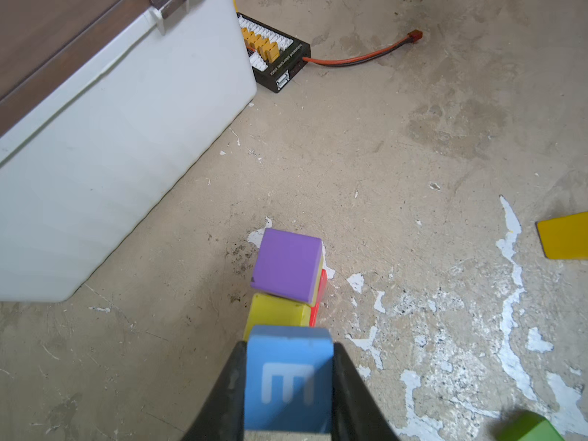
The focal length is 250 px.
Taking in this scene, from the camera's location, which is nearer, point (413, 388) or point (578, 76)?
point (413, 388)

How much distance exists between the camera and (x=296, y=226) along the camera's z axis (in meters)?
0.240

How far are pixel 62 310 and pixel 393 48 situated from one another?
0.454m

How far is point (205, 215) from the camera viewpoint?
261 millimetres

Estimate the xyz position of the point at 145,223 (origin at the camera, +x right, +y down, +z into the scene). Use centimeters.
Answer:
(-16.5, 0.3, 27.0)

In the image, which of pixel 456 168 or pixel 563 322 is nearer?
pixel 563 322

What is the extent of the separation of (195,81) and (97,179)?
0.117 metres

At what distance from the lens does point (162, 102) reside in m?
0.210

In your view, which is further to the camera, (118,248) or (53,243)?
(118,248)

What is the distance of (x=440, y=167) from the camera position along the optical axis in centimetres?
23.9

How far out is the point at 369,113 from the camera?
273mm

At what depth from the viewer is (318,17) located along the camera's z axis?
0.344m

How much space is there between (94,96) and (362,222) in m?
0.228

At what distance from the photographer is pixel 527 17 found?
285mm

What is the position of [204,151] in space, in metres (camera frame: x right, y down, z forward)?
(-0.105, -0.075, 0.285)

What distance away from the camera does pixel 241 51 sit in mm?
249

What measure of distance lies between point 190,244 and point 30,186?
0.123 m

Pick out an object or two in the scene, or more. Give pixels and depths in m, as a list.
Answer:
- blue block [288,385]: 0.083 m
- purple cube [287,263]: 0.120 m
